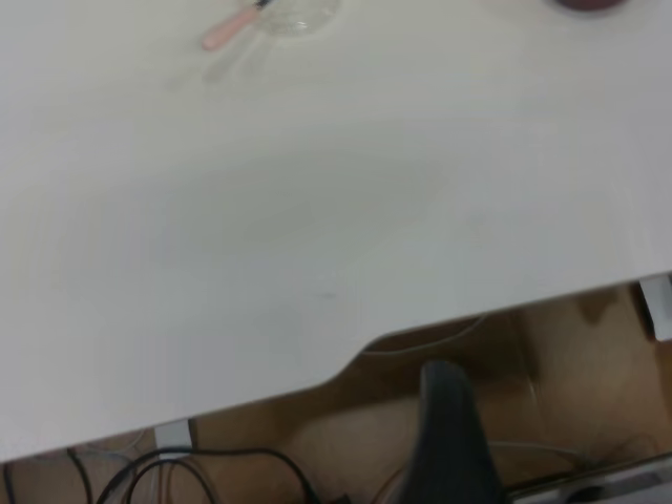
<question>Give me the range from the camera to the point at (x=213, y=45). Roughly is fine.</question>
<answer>Approximately 51 centimeters.</answer>
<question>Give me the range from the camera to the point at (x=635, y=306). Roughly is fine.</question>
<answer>Approximately 134 centimeters.</answer>
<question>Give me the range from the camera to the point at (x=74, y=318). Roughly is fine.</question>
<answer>Approximately 46 centimeters.</answer>
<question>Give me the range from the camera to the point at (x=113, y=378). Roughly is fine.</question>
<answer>Approximately 44 centimeters.</answer>
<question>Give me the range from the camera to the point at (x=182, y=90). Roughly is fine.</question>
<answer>Approximately 51 centimeters.</answer>
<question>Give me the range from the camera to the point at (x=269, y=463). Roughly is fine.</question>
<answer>Approximately 130 centimeters.</answer>
